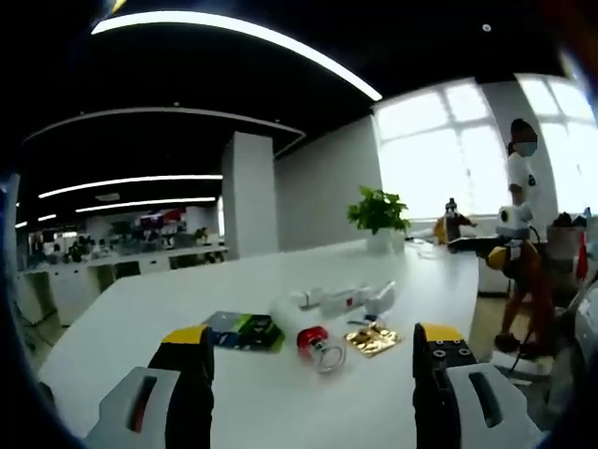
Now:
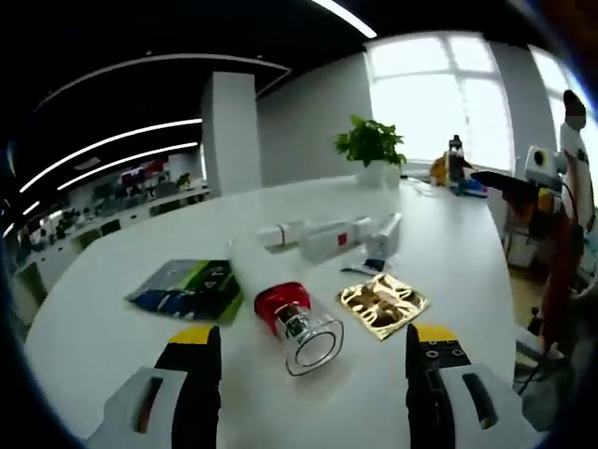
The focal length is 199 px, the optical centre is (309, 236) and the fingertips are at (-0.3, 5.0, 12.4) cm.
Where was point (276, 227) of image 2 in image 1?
[301, 293]
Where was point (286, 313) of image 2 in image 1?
[315, 341]
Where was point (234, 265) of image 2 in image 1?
[277, 316]
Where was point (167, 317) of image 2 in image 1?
[225, 348]
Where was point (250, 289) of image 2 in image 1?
[294, 329]
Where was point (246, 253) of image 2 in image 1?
[286, 309]
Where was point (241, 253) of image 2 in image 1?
[283, 309]
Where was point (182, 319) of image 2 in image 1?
[239, 349]
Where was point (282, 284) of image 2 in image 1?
[313, 326]
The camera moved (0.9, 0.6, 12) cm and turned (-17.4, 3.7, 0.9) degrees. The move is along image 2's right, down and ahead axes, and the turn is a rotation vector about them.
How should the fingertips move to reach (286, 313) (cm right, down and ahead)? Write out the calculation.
In image 1: (315, 341)
Lens distortion: too large to triangulate
Estimated depth ≈ 11.6 cm
Right of the camera ≈ -1.4 cm
Down from the camera ≈ 4.7 cm
Offset = (right, down, depth) − fingertips = (-1.4, 4.7, 11.6) − (-0.3, 5.0, 12.4) = (-1.1, -0.3, -0.8) cm
Between the fingers? yes
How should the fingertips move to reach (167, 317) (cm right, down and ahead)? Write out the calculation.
In image 1: (225, 348)
Lens distortion: too large to triangulate
Estimated depth ≈ 14.6 cm
Right of the camera ≈ -13.8 cm
Down from the camera ≈ 8.0 cm
Offset = (right, down, depth) − fingertips = (-13.8, 8.0, 14.6) − (-0.3, 5.0, 12.4) = (-13.5, 3.0, 2.2) cm
Between the fingers? no
